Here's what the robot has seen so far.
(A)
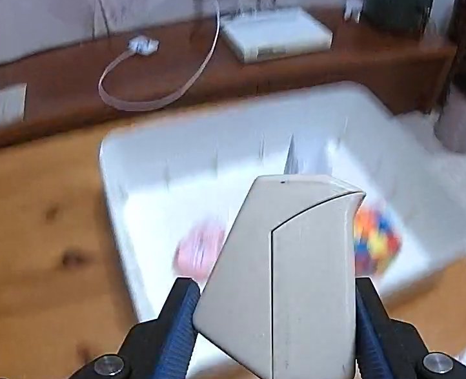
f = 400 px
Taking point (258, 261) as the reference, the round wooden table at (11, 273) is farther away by 26.8 cm.
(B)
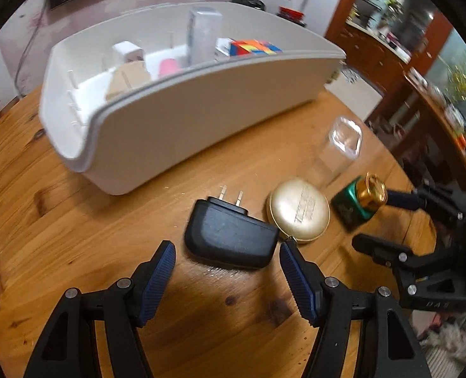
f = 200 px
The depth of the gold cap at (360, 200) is 13.6 cm.
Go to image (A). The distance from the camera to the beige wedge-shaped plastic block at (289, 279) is 9.7 cm.
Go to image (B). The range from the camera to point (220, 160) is 16.5 cm.
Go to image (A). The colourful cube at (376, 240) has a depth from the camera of 34.1 cm.
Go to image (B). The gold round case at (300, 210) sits 13.6 cm from the camera.
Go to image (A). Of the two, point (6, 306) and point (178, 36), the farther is point (178, 36).
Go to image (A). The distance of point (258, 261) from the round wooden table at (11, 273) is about 36.8 cm.
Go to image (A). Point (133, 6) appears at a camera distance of 121.0 cm.
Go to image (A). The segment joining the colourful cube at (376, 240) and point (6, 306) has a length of 36.8 cm.
